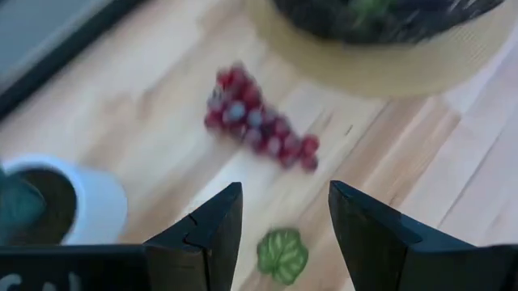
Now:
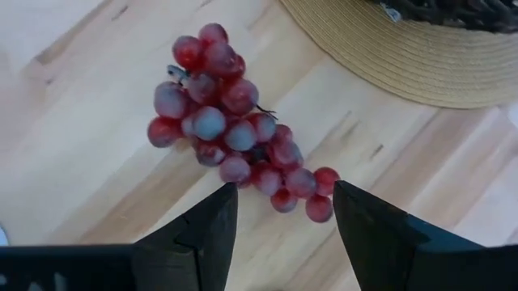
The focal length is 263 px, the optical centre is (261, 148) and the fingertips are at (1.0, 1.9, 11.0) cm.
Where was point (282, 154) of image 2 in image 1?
[280, 126]
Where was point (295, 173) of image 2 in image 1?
[289, 137]
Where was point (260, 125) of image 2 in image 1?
[266, 110]
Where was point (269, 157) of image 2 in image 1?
[273, 130]
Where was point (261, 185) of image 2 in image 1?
[269, 147]
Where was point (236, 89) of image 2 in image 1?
[250, 90]
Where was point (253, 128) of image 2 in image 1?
[262, 111]
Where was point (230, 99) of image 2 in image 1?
[247, 96]
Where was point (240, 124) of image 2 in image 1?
[253, 109]
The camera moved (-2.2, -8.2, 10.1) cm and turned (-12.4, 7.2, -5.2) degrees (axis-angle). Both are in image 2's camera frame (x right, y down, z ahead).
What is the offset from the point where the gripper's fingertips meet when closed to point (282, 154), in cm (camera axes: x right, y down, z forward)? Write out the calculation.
Match in image 1: (280, 126)
Lens distortion: small
Corrected for the turn = (280, 126) rotated by (12.4, -7.2, 5.2) degrees = (252, 67)
Parallax in y = 67 - 154 = -87 px
Pixels from centre = 67 - 148 = -81 px
Depth = (focal length × move down - pixels from centre × move ahead) / parallax = (263 × (-8.2) - (-81) × 10.1) / (-87) = (-2156.6 - (-818.1)) / (-87) = -1338.5 / (-87) = 15.4 cm
Right of the camera = (x - centre x) × depth / focal length = (282 - 261) × 15.4 / 263 = 1.2 cm
Down from the camera = (y - centre y) × depth / focal length = (154 - 148) × 15.4 / 263 = 0.4 cm
From the fingertips = (right, down, depth) - fingertips = (1.2, 0.4, 15.4) - (1.0, 1.9, 11.0) = (0.2, -1.5, 4.4) cm
Would closing now pinch that exact spot? no
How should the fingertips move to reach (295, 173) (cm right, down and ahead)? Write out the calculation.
Match in image 1: (289, 137)
Lens distortion: small
Corrected for the turn = (289, 137) rotated by (12.4, -7.2, 5.2) degrees = (260, 80)
Parallax in y = 80 - 173 = -93 px
Pixels from centre = 80 - 148 = -68 px
Depth = (focal length × move down - pixels from centre × move ahead) / parallax = (263 × (-8.2) - (-68) × 10.1) / (-93) = (-2156.6 - (-686.8)) / (-93) = -1469.8 / (-93) = 15.8 cm
Right of the camera = (x - centre x) × depth / focal length = (295 - 261) × 15.8 / 263 = 2.0 cm
Down from the camera = (y - centre y) × depth / focal length = (173 - 148) × 15.8 / 263 = 1.5 cm
From the fingertips = (right, down, depth) - fingertips = (2.0, 1.5, 15.8) - (1.0, 1.9, 11.0) = (1.0, -0.4, 4.8) cm
Would closing now pinch that exact spot? no
